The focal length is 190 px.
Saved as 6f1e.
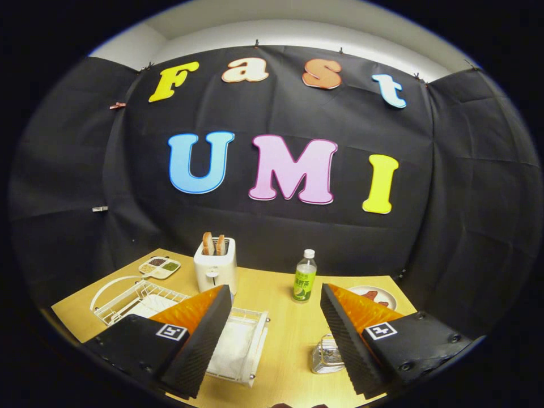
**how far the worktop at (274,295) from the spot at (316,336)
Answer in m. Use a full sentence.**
The straight-line distance between the worktop at (274,295) and the spot at (316,336) is 0.229 m.

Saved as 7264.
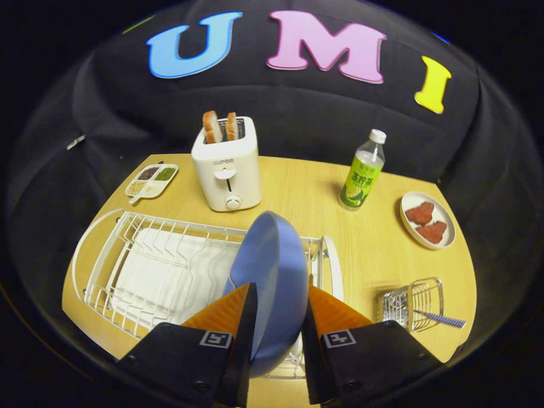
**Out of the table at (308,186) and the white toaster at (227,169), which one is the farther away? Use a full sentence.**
Given the table at (308,186) and the white toaster at (227,169), the farther one from the lens is the table.

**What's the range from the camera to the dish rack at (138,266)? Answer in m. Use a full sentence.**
Judging by eye, the dish rack at (138,266) is 0.282 m from the camera.

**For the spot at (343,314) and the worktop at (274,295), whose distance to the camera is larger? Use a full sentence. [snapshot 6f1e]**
Between the spot at (343,314) and the worktop at (274,295), the one lying at greater depth is the worktop at (274,295).

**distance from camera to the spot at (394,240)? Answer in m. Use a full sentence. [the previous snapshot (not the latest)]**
Looking through the camera, the spot at (394,240) is about 0.747 m away.

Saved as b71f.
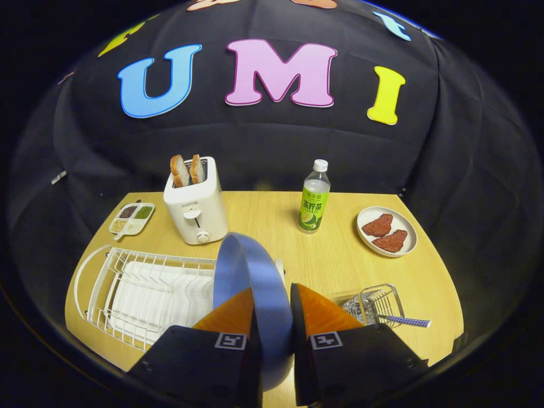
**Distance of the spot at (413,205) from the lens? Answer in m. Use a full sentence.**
The estimated depth of the spot at (413,205) from the camera is 0.780 m.

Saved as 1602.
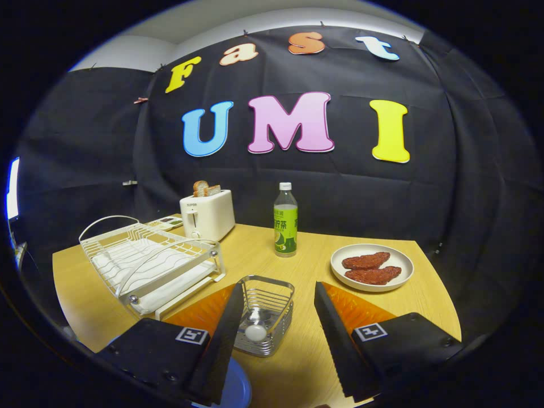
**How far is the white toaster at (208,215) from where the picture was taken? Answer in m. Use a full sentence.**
From where the picture was taken, the white toaster at (208,215) is about 0.504 m away.

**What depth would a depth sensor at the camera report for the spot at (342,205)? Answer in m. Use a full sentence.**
In this image, the depth of the spot at (342,205) is roughly 0.650 m.

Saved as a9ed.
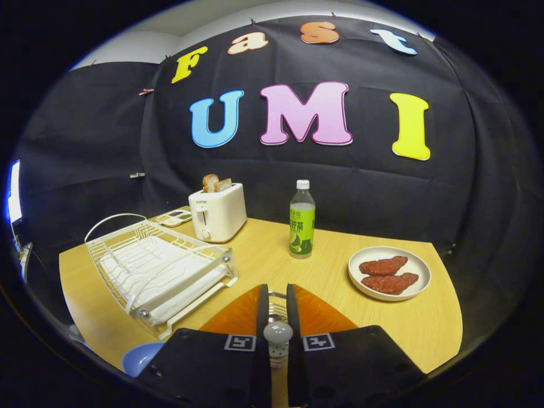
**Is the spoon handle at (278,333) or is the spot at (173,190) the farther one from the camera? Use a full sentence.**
When the spoon handle at (278,333) and the spot at (173,190) are compared by camera distance, the farther is the spot at (173,190).

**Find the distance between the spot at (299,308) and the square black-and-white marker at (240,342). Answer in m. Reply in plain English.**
Straight-line distance, the spot at (299,308) to the square black-and-white marker at (240,342): 0.050 m.

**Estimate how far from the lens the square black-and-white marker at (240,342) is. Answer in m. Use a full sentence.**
The square black-and-white marker at (240,342) lies at roughly 0.057 m from the camera.

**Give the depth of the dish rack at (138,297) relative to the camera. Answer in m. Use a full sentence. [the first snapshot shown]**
The camera is separated from the dish rack at (138,297) by 0.392 m.

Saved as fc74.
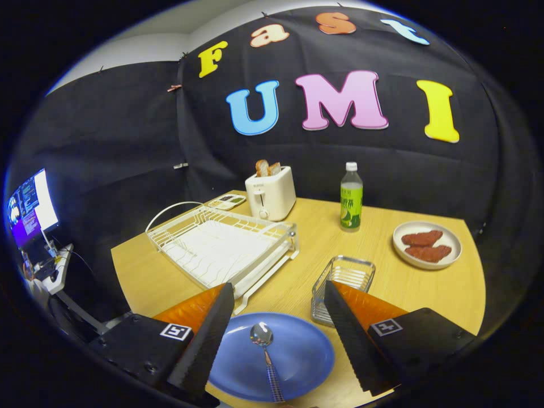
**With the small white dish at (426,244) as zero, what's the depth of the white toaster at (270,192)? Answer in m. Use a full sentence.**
The additional distance from the camera to the white toaster at (270,192), beyond the small white dish at (426,244), is 0.232 m.

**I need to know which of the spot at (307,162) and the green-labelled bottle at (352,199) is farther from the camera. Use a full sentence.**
When the spot at (307,162) and the green-labelled bottle at (352,199) are compared by camera distance, the farther is the spot at (307,162).

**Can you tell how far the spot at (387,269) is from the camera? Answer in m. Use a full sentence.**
In this image, the depth of the spot at (387,269) is roughly 0.302 m.

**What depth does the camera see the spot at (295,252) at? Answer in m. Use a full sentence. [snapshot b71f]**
Judging by eye, the spot at (295,252) is 0.412 m from the camera.

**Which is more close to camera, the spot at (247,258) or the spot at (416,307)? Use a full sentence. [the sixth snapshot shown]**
Out of the spot at (247,258) and the spot at (416,307), closest to the camera is the spot at (416,307).

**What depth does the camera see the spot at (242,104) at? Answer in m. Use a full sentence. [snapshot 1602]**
The spot at (242,104) sits 0.679 m from the camera.

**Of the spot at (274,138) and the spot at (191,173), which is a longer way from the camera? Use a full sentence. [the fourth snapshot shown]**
Comparing the spot at (274,138) with the spot at (191,173), the object at greater depth is the spot at (191,173).

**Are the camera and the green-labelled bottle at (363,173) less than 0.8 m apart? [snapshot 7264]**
yes

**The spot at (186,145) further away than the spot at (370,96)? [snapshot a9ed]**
yes

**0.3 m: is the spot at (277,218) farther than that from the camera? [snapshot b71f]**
yes

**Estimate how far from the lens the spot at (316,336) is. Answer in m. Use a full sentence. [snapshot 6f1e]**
The camera is separated from the spot at (316,336) by 0.340 m.

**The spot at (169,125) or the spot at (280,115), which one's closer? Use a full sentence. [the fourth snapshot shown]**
Comparing the spot at (280,115) with the spot at (169,125), the nearer to the camera is the spot at (280,115).

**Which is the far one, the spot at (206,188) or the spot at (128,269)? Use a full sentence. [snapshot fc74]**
Out of the spot at (206,188) and the spot at (128,269), the one further from the camera is the spot at (206,188).

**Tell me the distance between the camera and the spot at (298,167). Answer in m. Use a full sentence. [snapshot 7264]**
The spot at (298,167) is at a depth of 0.514 m.

